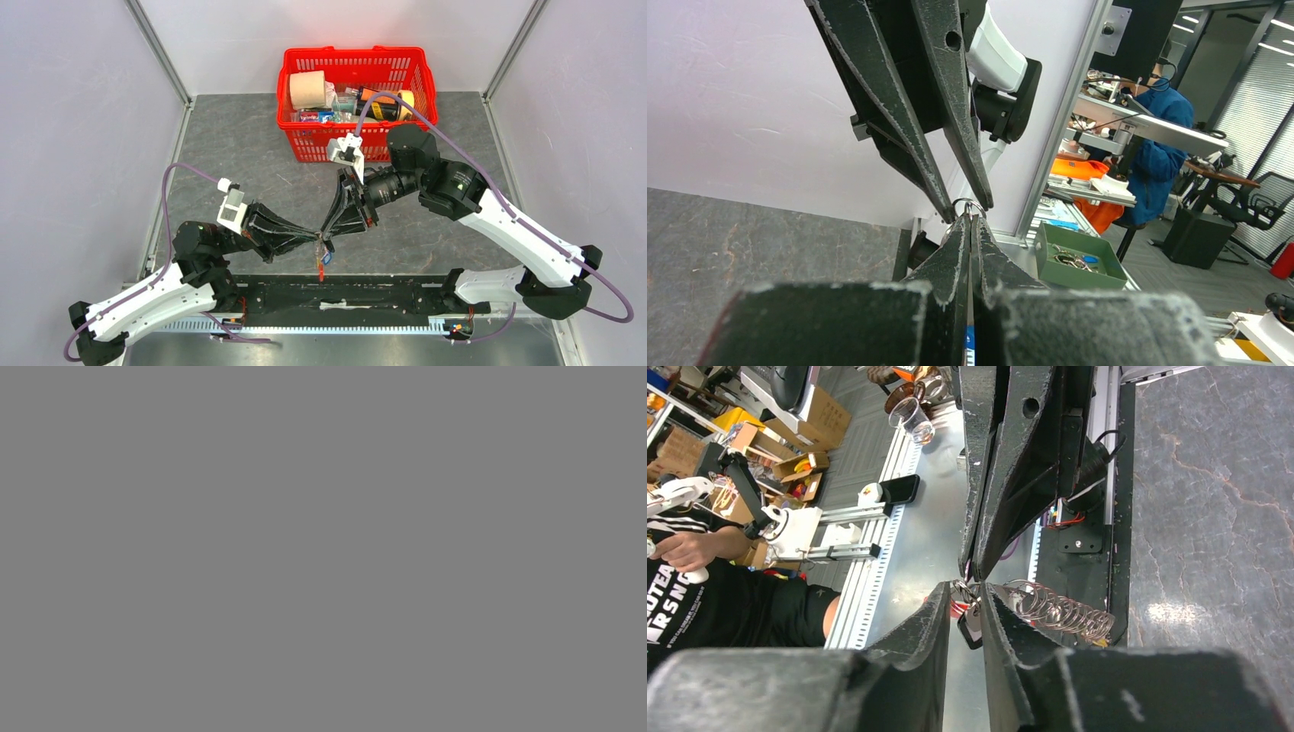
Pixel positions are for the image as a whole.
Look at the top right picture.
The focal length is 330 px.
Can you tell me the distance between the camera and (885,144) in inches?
7.76

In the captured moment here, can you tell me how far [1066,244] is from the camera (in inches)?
36.35

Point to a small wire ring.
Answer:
(968, 205)

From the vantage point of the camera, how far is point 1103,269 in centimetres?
87.0

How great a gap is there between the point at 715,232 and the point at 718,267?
10.8 centimetres

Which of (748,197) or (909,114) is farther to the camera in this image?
(748,197)

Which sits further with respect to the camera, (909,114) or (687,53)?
(687,53)

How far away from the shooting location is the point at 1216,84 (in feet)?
13.472

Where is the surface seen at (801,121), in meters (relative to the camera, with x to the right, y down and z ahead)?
(-0.397, -0.144, 0.747)

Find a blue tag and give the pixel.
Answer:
(969,355)

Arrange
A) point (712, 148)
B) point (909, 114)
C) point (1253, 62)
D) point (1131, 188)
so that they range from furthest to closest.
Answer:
point (1253, 62), point (1131, 188), point (712, 148), point (909, 114)

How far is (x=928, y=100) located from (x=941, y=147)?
595 mm

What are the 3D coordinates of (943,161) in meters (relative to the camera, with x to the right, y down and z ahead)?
(-0.074, -0.051, 0.770)

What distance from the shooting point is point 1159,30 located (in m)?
0.795

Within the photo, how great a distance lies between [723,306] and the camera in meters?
0.500

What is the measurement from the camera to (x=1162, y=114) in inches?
57.60

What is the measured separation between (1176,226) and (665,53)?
3.370 meters

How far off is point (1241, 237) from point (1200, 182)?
0.844 metres

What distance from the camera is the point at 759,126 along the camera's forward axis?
0.741 metres
